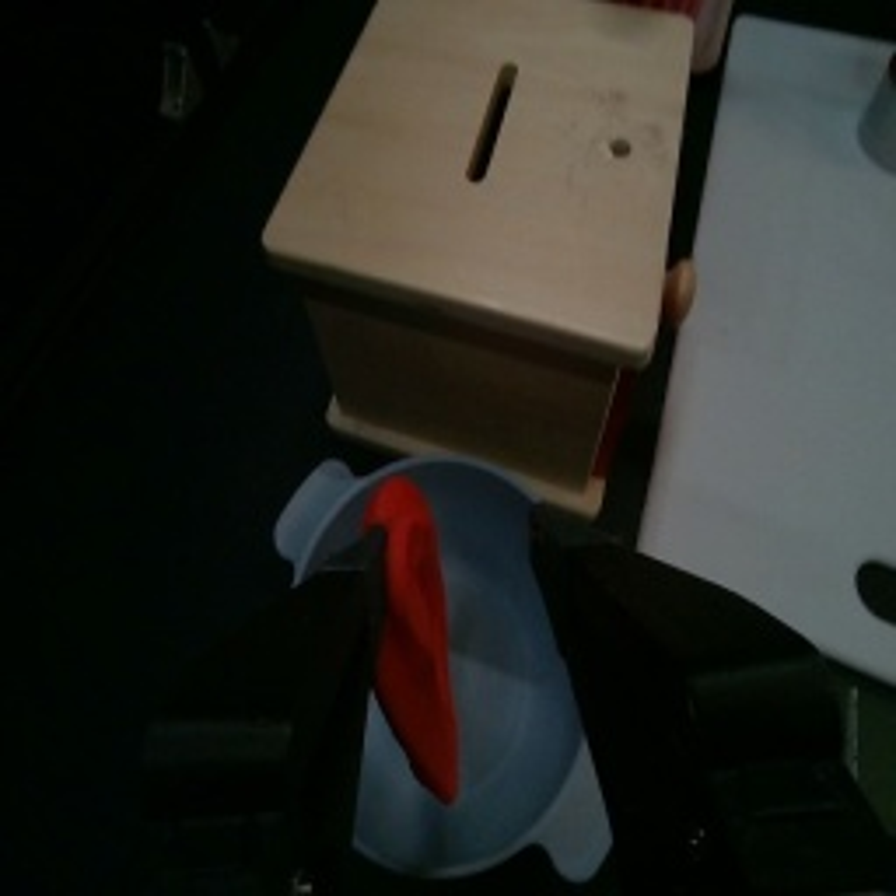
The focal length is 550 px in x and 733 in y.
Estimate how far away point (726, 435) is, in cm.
29.2
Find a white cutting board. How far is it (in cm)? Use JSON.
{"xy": [771, 484], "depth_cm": 28.1}
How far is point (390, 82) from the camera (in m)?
0.252
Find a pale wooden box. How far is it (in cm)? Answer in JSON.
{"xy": [491, 313], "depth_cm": 20.1}
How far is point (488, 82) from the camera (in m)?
0.247
